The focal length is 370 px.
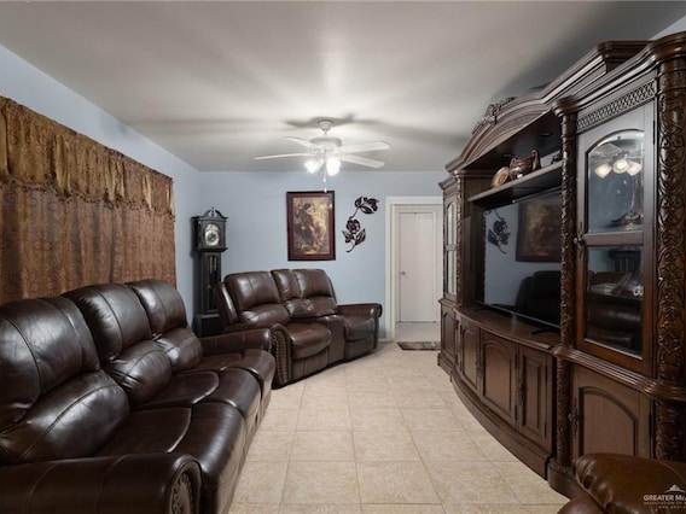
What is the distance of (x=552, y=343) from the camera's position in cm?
209

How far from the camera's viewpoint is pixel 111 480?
1.09 meters

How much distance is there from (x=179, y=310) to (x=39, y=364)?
1.38 meters

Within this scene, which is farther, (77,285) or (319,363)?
(319,363)

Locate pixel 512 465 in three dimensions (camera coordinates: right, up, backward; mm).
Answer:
(1018, -1257, -2263)

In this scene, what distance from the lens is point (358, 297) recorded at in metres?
5.33

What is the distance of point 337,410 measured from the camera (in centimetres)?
298

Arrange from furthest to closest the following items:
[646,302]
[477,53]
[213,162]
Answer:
1. [213,162]
2. [477,53]
3. [646,302]

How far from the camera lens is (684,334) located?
1.40m

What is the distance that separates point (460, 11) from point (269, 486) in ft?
8.42

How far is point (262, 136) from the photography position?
347cm

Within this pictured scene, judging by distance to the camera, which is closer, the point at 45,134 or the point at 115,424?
the point at 115,424

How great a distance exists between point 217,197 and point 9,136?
330cm

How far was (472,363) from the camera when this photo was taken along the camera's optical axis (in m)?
3.00

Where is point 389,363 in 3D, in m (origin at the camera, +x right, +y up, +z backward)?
(0.53, -1.24, -4.28)

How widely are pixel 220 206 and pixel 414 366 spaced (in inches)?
132

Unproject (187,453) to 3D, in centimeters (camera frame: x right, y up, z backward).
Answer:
(-63, -80, -146)

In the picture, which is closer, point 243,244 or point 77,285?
point 77,285

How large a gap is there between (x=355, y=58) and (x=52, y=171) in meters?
1.94

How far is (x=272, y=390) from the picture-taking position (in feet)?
11.3

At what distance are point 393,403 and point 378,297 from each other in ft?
7.51

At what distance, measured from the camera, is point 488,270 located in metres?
3.27

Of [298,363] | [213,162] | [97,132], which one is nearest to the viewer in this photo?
[97,132]
